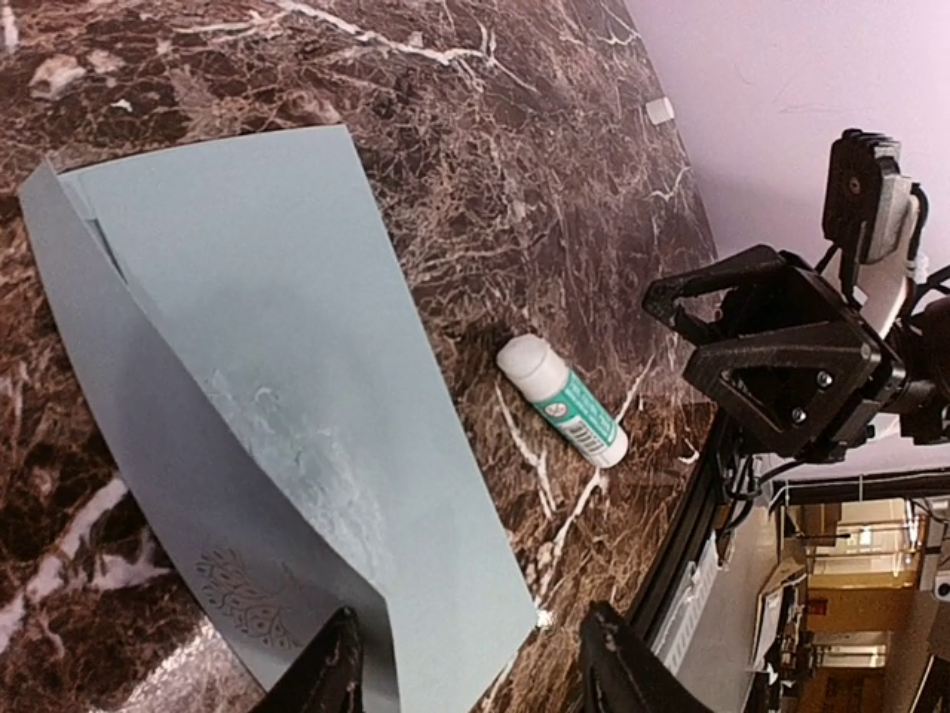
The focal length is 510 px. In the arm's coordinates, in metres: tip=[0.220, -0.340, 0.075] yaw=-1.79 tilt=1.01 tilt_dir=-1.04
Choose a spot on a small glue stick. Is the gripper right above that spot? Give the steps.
Small glue stick: at (529, 363)
Where the gripper would land: (307, 577)
Error right in the picture ≈ 0.088 m
Error up in the picture ≈ 0.073 m
Picture right, in the arm's axes = (cos(yaw), sin(yaw)) = (cos(-1.79), sin(-1.79)) = (-0.217, -0.976)
Picture up, in the arm's axes = (-sin(yaw), cos(yaw)) = (0.976, -0.217)
Move = error right × picture right + error up × picture up = 0.088 × (-0.217, -0.976) + 0.073 × (0.976, -0.217) = (0.052, -0.102) m
Target = tip + move = (0.220, -0.340) + (0.052, -0.102) = (0.272, -0.442) m
Distance to move = √(0.052² + (-0.102)²) = 0.114 m
Lined up (within 0.02 m)? 0.114 ≥ 0.02, so no
